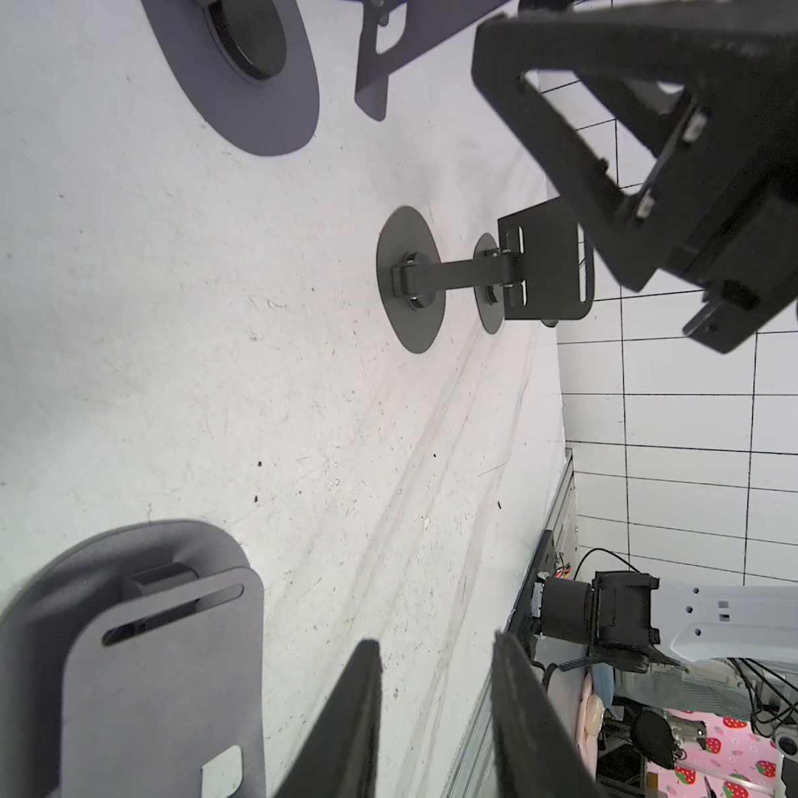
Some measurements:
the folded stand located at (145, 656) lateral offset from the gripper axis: left 7.7 cm
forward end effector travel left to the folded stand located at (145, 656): 1.9 cm
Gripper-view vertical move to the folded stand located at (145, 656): down
